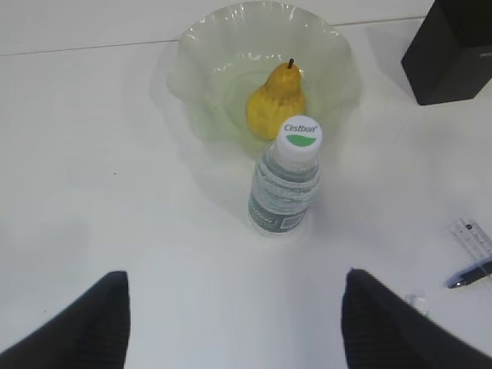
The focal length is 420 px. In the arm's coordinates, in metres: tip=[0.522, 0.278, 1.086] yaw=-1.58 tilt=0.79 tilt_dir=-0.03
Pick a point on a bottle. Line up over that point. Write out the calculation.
Bottle: at (287, 173)
Where the gripper would land: (222, 355)
Offset right in the image ≈ 0.047 m
Offset up in the image ≈ 0.125 m
Image right, in the arm's axes = (cos(yaw), sin(yaw)) = (cos(-1.58), sin(-1.58)) = (-0.009, -1.000)
Image up, in the arm's axes = (-sin(yaw), cos(yaw)) = (1.000, -0.009)
Move = offset right × image right + offset up × image up = 0.047 × (-0.009, -1.000) + 0.125 × (1.000, -0.009) = (0.125, -0.048) m
Goal = tip + move = (0.522, 0.278) + (0.125, -0.048) = (0.647, 0.230) m
Distance to move = √(0.125² + (-0.048)²) = 0.134 m
Already lined up (within 0.02 m)? 0.134 ≥ 0.02, so no
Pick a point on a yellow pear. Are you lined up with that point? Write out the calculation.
Yellow pear: at (277, 101)
Where the gripper would land: (222, 355)
Offset right in the image ≈ 0.054 m
Offset up in the image ≈ 0.250 m
Image right, in the arm's axes = (cos(yaw), sin(yaw)) = (cos(-1.58), sin(-1.58)) = (-0.009, -1.000)
Image up, in the arm's axes = (-sin(yaw), cos(yaw)) = (1.000, -0.009)
Move = offset right × image right + offset up × image up = 0.054 × (-0.009, -1.000) + 0.250 × (1.000, -0.009) = (0.250, -0.056) m
Goal = tip + move = (0.522, 0.278) + (0.250, -0.056) = (0.772, 0.222) m
Distance to move = √(0.250² + (-0.056)²) = 0.256 m
Lined up (within 0.02 m)? 0.256 ≥ 0.02, so no
